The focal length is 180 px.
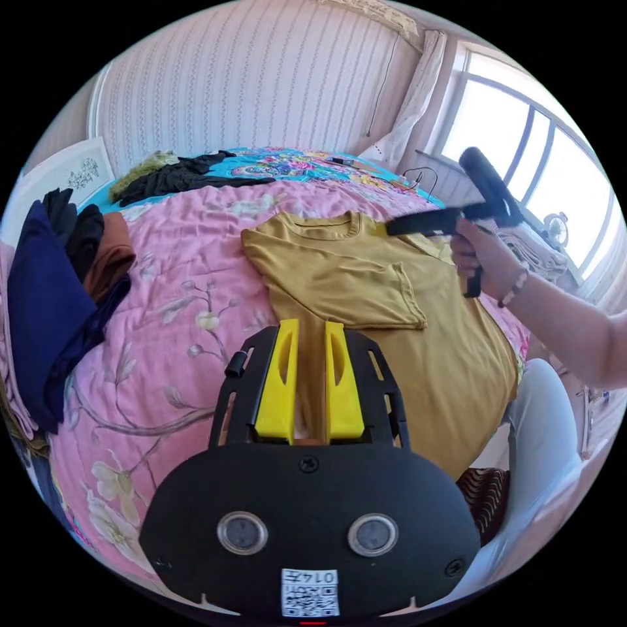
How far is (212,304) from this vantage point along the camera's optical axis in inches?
8.82

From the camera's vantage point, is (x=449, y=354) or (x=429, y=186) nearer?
(x=449, y=354)

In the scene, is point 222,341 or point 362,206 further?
point 362,206

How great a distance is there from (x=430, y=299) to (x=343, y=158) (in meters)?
1.71

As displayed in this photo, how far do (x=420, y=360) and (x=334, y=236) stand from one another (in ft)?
0.95

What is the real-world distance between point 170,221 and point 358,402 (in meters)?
0.51

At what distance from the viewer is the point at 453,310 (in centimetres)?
31.4

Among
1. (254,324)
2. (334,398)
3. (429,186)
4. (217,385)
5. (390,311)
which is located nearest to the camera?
(334,398)

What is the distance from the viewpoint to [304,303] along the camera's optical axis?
0.25m

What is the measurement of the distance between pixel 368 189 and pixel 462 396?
0.90 meters

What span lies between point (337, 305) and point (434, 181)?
2.30m

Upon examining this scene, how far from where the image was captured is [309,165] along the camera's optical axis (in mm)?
841

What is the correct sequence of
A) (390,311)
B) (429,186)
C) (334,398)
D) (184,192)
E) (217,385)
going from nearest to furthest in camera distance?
1. (334,398)
2. (217,385)
3. (390,311)
4. (184,192)
5. (429,186)

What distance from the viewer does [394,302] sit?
0.29 metres

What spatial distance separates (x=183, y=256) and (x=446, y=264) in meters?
0.62

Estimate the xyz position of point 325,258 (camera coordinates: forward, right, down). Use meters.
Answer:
(0.323, 0.019, -0.112)

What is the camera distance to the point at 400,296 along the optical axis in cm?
30.2

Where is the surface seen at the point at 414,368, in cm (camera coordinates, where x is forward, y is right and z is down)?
(22.6, 13.7, 6.7)

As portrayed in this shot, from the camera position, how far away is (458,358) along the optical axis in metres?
0.25

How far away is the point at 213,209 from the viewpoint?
0.37 m

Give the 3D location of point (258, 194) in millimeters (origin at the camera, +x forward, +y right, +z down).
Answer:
(454, -167, -368)

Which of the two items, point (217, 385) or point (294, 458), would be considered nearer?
point (294, 458)

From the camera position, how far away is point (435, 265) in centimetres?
39.7
